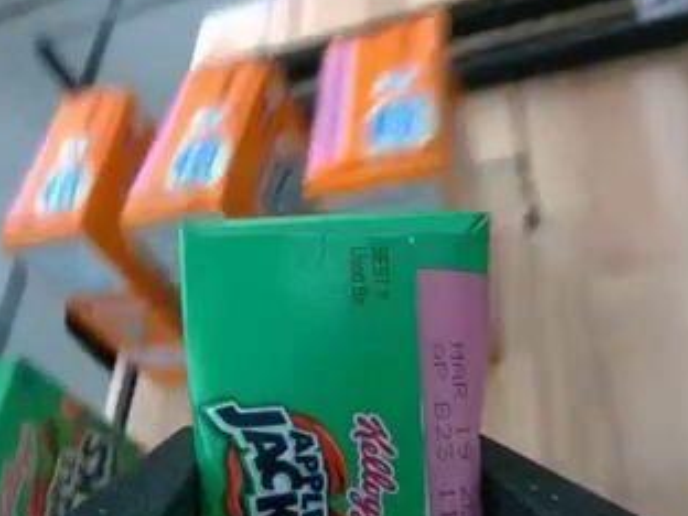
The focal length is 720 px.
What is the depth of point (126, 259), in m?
0.281
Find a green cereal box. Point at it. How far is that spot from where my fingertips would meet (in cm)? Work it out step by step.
Where the fingertips would meet: at (330, 457), depth ≈ 11.0 cm
Green cereal box: at (334, 301), depth ≈ 8.3 cm
Forward = object depth - fingertip depth = 8.3 - 11.0 = -2.7 cm
Right of the fingertips ≈ -0.2 cm
Down from the fingertips ≈ -2.3 cm
Straight-line distance = √(forward² + right² + down²) = √((-2.7)² + (-0.2)² + (-2.3)²) = 3.6 cm
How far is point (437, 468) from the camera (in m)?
0.084
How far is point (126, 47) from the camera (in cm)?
244.2
